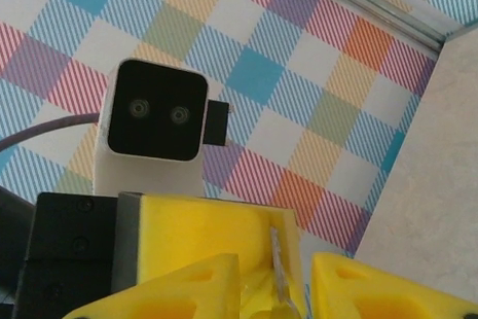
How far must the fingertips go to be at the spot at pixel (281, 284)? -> 6 mm
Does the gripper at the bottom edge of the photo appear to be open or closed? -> The gripper appears to be open, with a gap between its two fingers.
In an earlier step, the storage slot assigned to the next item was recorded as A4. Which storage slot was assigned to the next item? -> Slot A4
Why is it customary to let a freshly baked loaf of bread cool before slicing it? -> Cooling allows the crumb to set, so the loaf slices cleanly without becoming gummy.
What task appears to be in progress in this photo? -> Unclear from this photo alone
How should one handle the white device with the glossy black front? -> It should be held by its sides so that the glossy front is not smudged or scratched.
